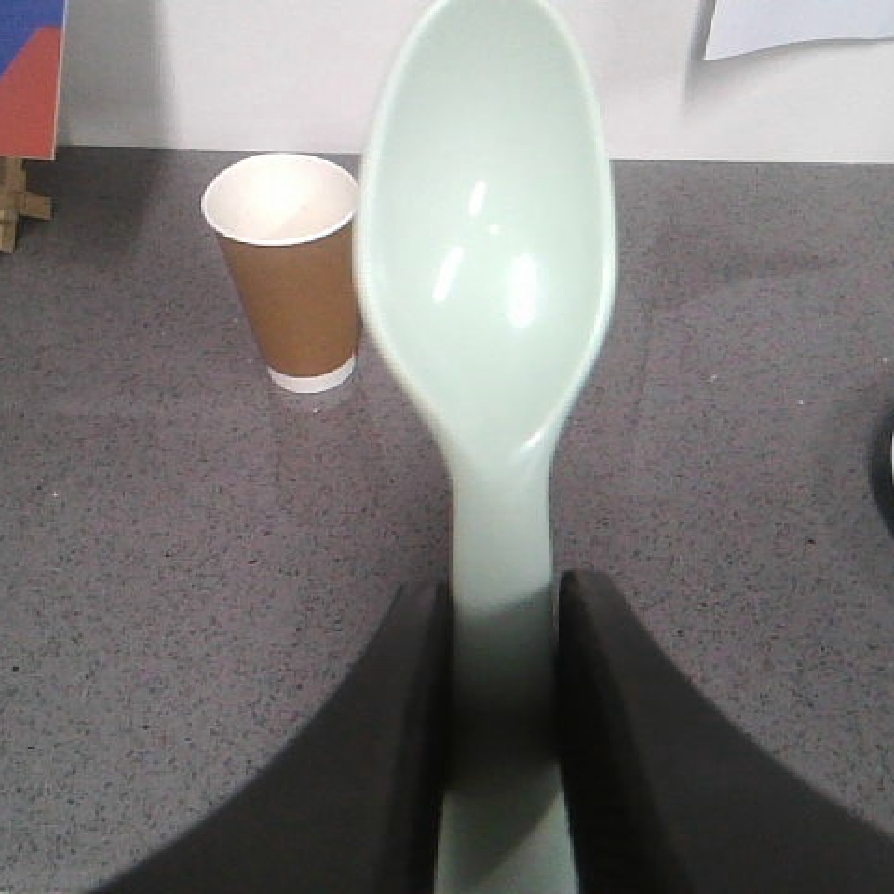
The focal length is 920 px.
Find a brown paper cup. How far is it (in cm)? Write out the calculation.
Position in the image: (278, 209)
Endpoints: (278, 153), (282, 386)
Size in the image = √((282 - 278)² + (386 - 153)²) = 233 px
Actual size ≈ 14.4 cm
Depth = focal length × actual size / size in the image = 920 × 14.4 / 233 = 56.9 cm
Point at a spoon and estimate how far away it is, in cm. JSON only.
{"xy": [485, 243], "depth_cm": 14.5}
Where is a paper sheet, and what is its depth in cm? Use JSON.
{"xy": [745, 27], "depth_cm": 67.0}
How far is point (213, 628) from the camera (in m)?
0.479
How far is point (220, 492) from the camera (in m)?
0.540
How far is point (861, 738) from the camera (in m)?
0.445
